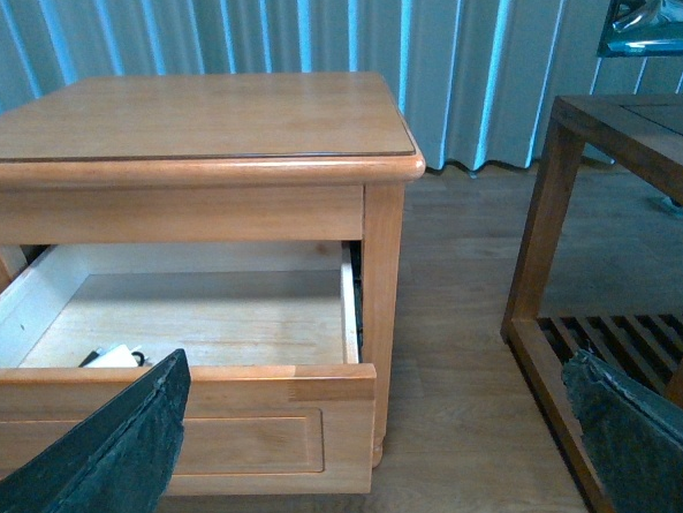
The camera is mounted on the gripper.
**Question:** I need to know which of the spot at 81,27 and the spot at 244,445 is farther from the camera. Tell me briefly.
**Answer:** The spot at 81,27 is farther.

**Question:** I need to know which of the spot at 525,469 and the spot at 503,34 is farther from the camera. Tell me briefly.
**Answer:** The spot at 503,34 is farther.

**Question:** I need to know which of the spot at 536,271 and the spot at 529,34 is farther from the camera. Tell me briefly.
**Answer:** The spot at 529,34 is farther.

